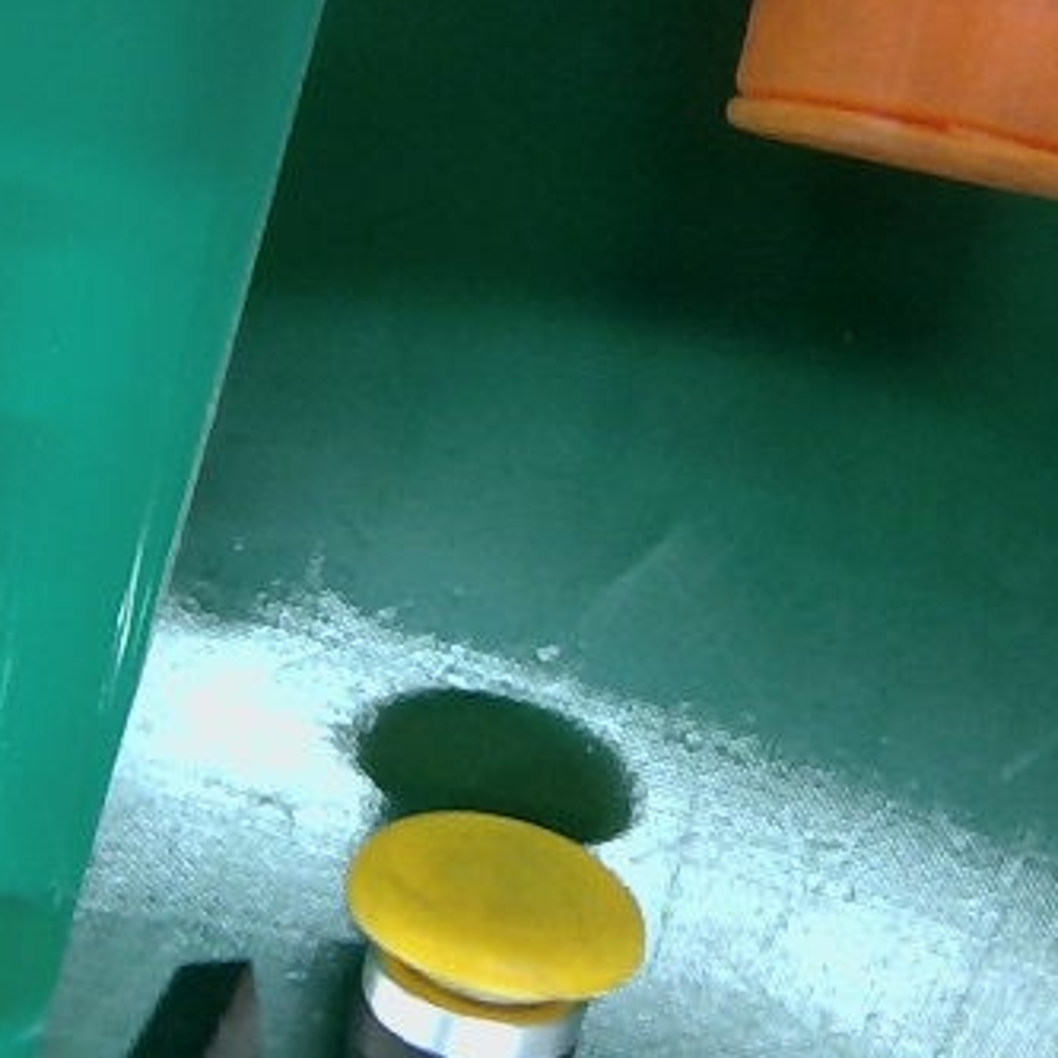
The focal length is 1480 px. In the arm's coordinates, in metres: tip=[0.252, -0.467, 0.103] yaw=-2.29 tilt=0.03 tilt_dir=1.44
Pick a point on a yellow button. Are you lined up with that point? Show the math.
Yellow button: at (506, 913)
Spot straight below the gripper: (684, 846)
Offset right in the image ≈ -0.022 m
Offset up in the image ≈ -0.001 m
Image right, in the arm's axes = (cos(yaw), sin(yaw)) = (cos(-2.29), sin(-2.29)) = (-0.659, -0.752)
Image up, in the arm's axes = (-sin(yaw), cos(yaw)) = (0.752, -0.659)
Move = offset right × image right + offset up × image up = -0.022 × (-0.659, -0.752) + (-0.001) × (0.752, -0.659) = (0.014, 0.017) m
Target = tip + move = (0.252, -0.467) + (0.014, 0.017) = (0.266, -0.450) m
Length of the move = √(0.014² + 0.017²) = 0.022 m
Lined up (within 0.02 m)? 0.022 ≥ 0.02, so no
